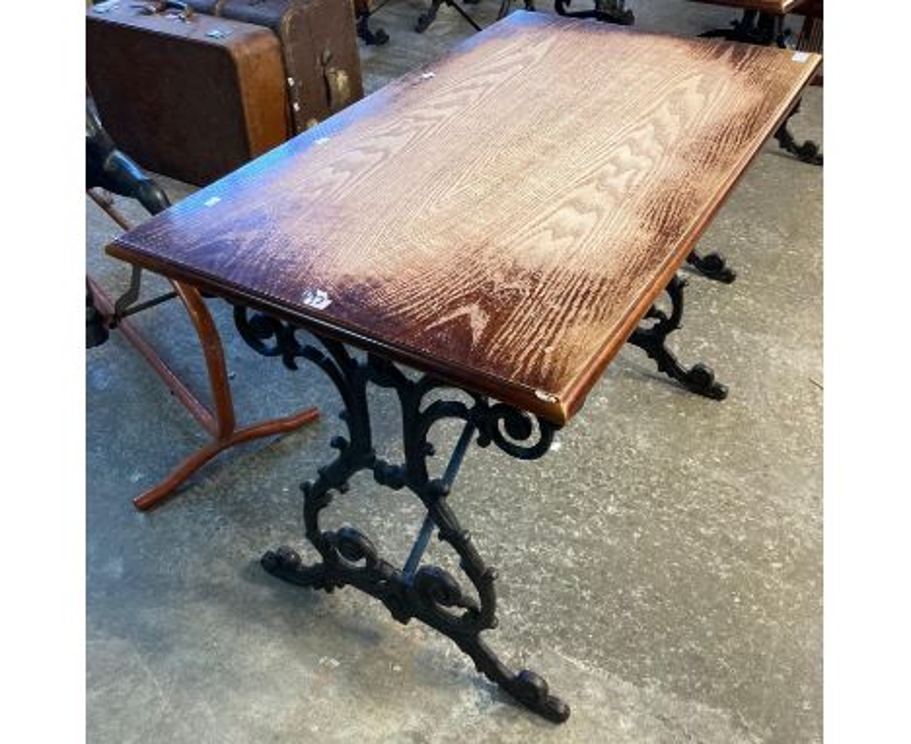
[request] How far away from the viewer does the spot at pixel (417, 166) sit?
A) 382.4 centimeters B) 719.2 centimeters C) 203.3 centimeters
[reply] C)
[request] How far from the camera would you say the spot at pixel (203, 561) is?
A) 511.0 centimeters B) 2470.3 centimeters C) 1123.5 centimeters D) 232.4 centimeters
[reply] D)
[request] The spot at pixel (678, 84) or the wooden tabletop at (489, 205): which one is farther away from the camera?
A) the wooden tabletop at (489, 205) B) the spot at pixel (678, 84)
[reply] B)
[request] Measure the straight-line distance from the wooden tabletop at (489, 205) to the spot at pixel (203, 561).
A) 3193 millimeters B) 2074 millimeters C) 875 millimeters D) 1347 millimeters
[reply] C)
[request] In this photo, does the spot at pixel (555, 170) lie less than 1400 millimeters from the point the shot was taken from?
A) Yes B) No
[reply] B)
